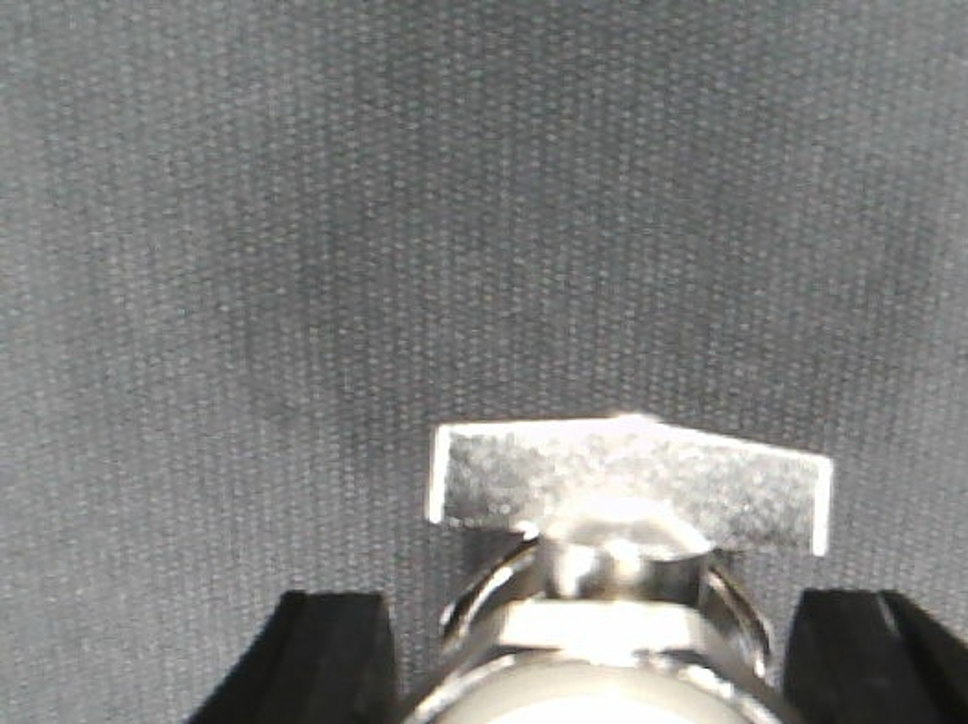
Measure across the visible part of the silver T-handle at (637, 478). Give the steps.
Actual span ≈ 5.0 cm
Edges: (429, 461), (830, 495)
Span in pixels = √((830 - 429)² + (495 - 461)²) = 402 px
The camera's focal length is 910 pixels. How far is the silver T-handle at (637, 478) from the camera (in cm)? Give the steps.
Depth = focal length × actual span / span in pixels = 910 × 5.0 / 402 = 11.3 cm
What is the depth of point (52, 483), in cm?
16.8
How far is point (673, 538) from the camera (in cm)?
11.0
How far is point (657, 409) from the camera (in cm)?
16.9
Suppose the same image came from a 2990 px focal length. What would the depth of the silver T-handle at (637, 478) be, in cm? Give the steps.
Depth = focal length × actual span / span in pixels = 2990 × 5.0 / 402 = 37.2 cm
